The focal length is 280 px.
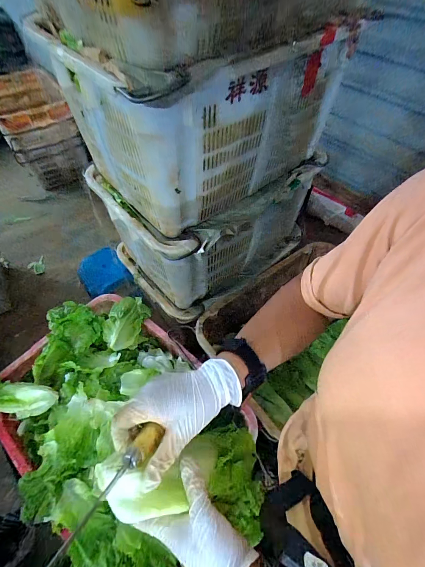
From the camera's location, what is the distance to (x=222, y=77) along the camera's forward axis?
44.7cm

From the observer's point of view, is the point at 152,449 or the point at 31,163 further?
the point at 31,163

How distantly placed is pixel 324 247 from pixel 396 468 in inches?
39.66

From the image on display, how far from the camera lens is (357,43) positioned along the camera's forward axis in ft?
2.08

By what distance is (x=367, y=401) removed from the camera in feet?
0.74

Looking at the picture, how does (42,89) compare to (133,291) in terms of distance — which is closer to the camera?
(133,291)

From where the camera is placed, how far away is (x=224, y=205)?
2.342 feet

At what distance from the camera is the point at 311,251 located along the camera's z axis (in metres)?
1.11

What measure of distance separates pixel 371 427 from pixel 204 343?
71.5 centimetres

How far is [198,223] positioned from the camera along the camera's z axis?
71.8 centimetres

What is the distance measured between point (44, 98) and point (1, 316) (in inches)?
61.11

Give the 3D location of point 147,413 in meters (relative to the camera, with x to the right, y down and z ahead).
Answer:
(-0.065, 0.131, 0.283)

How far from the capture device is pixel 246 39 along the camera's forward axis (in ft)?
1.58

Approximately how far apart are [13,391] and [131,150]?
688mm

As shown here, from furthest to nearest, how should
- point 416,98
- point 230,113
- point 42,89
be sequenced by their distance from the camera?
1. point 42,89
2. point 416,98
3. point 230,113

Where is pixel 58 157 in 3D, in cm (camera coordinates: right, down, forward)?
(-100.6, -81.8, 182.4)

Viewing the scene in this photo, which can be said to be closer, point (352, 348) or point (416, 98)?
point (352, 348)

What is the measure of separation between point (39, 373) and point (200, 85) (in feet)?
2.73

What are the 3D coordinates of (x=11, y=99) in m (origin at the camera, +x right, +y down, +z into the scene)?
(-1.370, -1.257, 1.908)

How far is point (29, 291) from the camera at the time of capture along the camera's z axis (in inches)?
58.12

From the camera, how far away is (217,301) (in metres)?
0.97

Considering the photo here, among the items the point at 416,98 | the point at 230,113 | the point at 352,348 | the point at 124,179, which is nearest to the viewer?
the point at 352,348

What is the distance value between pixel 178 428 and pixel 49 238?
1849 mm
